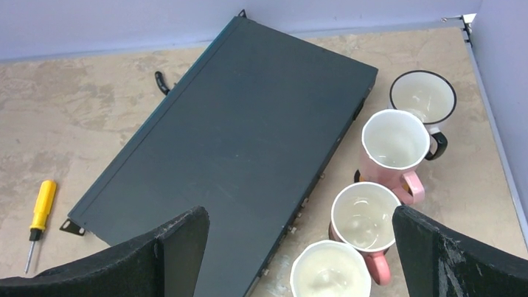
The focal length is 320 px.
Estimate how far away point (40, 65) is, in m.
0.64
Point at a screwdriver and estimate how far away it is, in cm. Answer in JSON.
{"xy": [49, 186], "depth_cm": 51.4}
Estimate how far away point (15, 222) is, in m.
0.51
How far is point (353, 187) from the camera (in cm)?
37.8
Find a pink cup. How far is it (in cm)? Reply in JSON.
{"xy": [394, 134], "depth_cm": 41.9}
